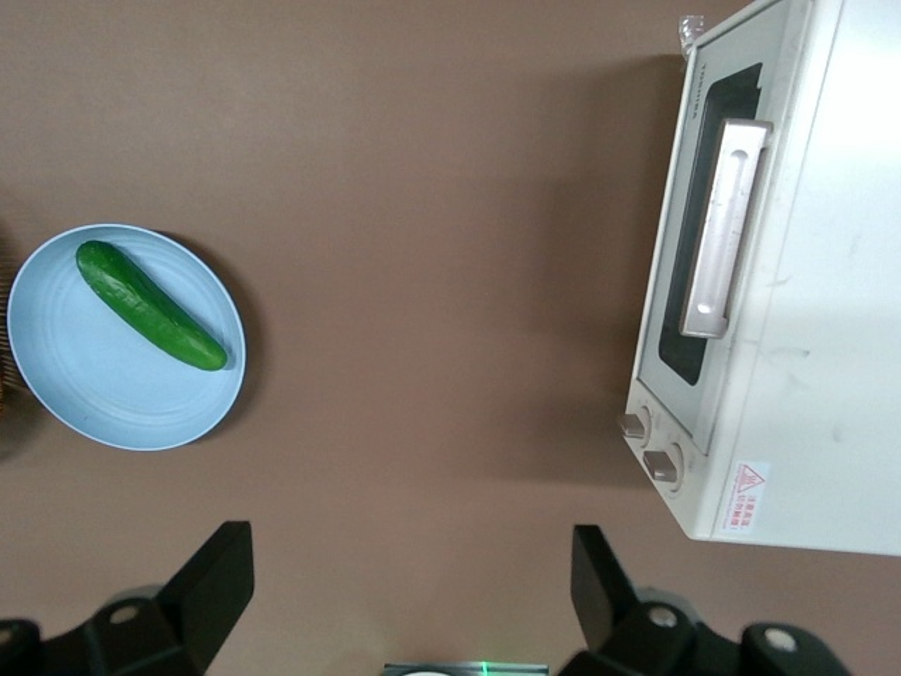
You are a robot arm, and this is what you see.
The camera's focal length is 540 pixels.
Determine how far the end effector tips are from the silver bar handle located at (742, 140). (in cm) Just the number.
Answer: 30.0
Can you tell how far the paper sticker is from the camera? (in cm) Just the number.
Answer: 35.7
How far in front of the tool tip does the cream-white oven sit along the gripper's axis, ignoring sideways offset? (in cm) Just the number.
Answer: 19.1
